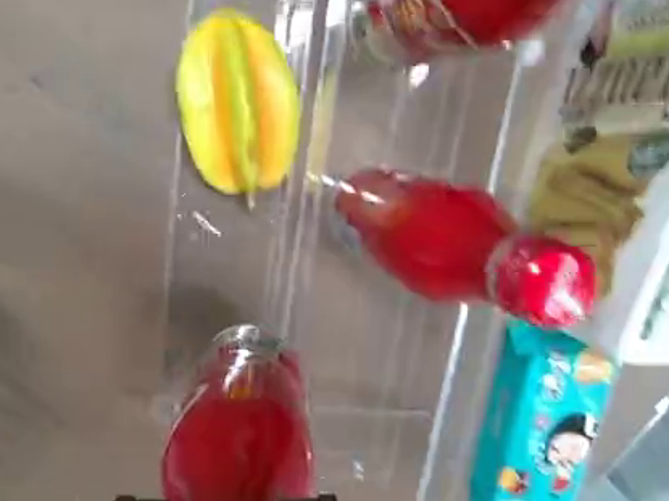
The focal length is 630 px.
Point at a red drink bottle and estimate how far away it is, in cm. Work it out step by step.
Location: (445, 239)
Edges: (450, 300), (478, 191)
Apparent span = sqrt((478 - 450)^2 + (300 - 191)^2) = 113 px
True span: about 4.5 cm
Depth = focal length * true span / apparent span = 630 * 4.5 / 113 = 25.1 cm
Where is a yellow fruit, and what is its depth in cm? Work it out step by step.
Location: (234, 78)
Edges: (222, 9), (254, 192)
Apparent span = sqrt((254 - 222)^2 + (192 - 9)^2) = 186 px
True span: about 10.3 cm
Depth = focal length * true span / apparent span = 630 * 10.3 / 186 = 34.9 cm
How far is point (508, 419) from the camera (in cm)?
30.1
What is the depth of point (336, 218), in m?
0.357
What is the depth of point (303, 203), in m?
0.437
